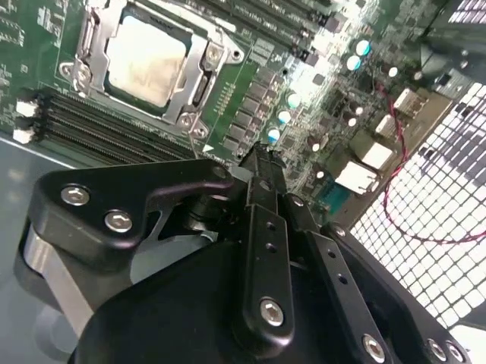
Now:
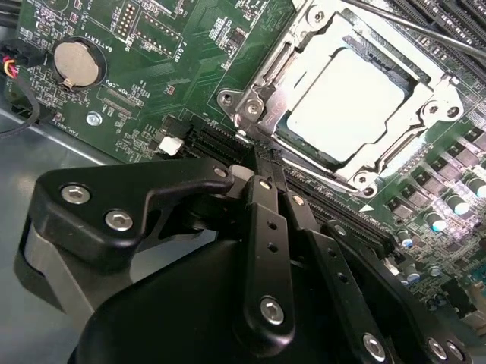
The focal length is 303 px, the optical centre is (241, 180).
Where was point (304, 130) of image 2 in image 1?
[123, 84]
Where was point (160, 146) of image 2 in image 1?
[17, 110]
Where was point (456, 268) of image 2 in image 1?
[305, 195]
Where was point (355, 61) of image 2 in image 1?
[137, 25]
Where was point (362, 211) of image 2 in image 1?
[205, 151]
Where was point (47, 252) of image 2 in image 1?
on the gripper
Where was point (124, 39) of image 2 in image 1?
out of view
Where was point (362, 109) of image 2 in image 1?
[159, 62]
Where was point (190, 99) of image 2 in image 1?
[41, 74]
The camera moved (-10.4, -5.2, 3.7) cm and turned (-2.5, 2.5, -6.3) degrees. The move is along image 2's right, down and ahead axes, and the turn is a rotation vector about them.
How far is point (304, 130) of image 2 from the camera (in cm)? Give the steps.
Same point in image 1: (123, 84)
Lens distortion: small
With the camera's turn undone = (123, 84) rotated by (2.5, -2.5, 6.3) degrees = (118, 54)
Disparity in x = 118 - 304 = -186 px
Pixels from centre = 118 - 241 = -123 px
Depth = (focal length * move right - pixels from centre * move ahead) / disparity = (303 * (-10.4) - (-123) * 3.7) / (-186) = (-3151.2 - (-455.1)) / (-186) = -2696.1 / (-186) = 14.5 cm
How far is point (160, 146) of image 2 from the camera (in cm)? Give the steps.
Same point in image 1: (17, 110)
Lens distortion: small
With the camera's turn undone = (17, 110) rotated by (2.5, -2.5, 6.3) degrees = (3, 67)
Disparity in x = 3 - 160 = -157 px
Pixels from centre = 3 - 241 = -238 px
Depth = (focal length * move right - pixels from centre * move ahead) / disparity = (303 * (-10.4) - (-238) * 3.7) / (-157) = (-3151.2 - (-880.6)) / (-157) = -2270.6 / (-157) = 14.5 cm
